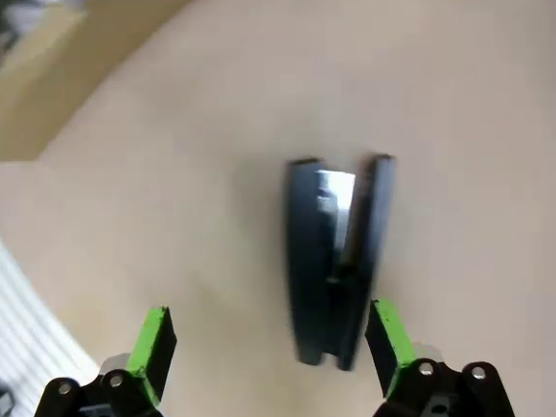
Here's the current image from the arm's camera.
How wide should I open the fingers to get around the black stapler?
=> 4.7 cm
